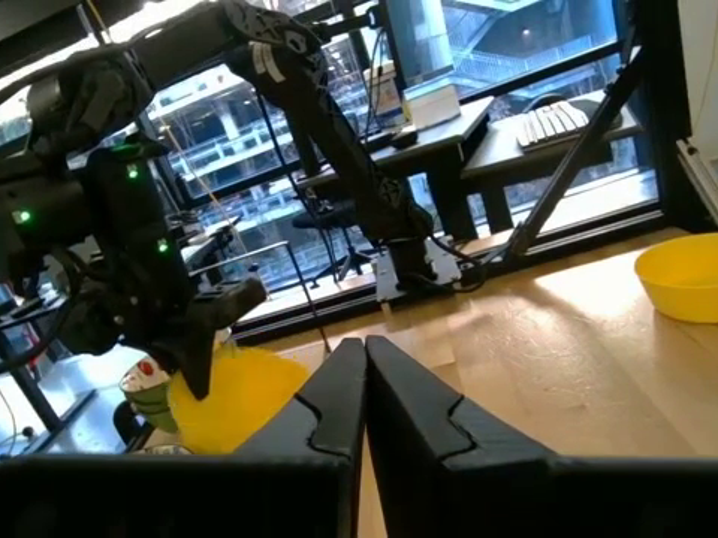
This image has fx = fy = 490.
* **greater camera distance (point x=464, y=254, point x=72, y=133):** point x=464, y=254
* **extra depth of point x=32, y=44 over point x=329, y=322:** 2.057 m
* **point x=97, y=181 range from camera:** 0.326 m
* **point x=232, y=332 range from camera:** 0.794 m
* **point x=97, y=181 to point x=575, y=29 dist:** 3.292 m
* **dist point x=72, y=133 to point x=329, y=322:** 0.473 m
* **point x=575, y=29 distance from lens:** 2.953 m
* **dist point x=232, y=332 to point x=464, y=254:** 0.398 m
